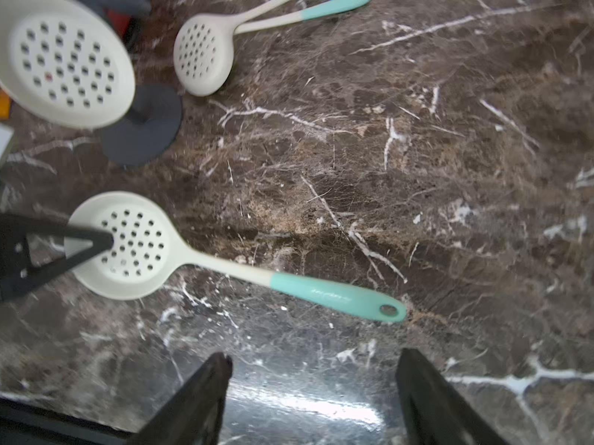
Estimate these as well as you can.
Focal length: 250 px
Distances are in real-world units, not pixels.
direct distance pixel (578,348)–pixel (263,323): 0.312m
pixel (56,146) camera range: 0.437m
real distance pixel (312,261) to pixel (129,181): 0.296m
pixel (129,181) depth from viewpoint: 0.385m
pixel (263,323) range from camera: 0.290m
